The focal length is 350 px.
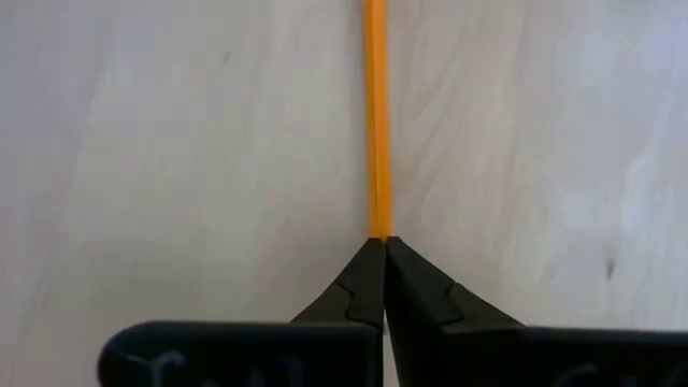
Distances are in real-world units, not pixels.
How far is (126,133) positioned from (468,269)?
98mm

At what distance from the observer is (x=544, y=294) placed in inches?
3.91

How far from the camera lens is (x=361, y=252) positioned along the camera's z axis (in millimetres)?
94

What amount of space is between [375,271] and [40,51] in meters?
0.101

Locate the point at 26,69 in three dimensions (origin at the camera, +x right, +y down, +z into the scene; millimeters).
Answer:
(-81, -32, 87)

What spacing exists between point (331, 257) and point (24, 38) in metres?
0.096

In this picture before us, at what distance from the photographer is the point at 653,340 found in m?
0.034

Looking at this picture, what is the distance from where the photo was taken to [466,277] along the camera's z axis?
0.097 meters

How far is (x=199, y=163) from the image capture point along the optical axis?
0.297 ft

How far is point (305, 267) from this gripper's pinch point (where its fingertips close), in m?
0.027

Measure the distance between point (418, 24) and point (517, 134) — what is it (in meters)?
0.042

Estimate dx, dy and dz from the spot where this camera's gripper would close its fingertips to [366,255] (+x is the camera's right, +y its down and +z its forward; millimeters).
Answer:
(-5, -4, -19)

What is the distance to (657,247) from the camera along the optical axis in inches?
4.08

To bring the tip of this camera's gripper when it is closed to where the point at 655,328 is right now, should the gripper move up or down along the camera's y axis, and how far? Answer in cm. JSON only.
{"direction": "down", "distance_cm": 2.0}

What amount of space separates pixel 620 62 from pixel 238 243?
0.124 metres

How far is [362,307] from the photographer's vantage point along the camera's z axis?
65 millimetres

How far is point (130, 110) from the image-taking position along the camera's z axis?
0.089 m

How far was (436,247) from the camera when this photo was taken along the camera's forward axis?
0.316 ft

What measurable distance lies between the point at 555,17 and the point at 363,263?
92 mm

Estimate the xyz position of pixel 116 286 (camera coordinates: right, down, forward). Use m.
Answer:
(-0.058, 0.022, 0.087)

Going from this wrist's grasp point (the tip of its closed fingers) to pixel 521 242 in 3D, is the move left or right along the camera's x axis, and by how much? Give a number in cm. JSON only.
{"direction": "right", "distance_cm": 4.0}

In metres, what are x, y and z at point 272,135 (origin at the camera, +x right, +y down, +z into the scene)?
(-0.020, -0.016, 0.093)
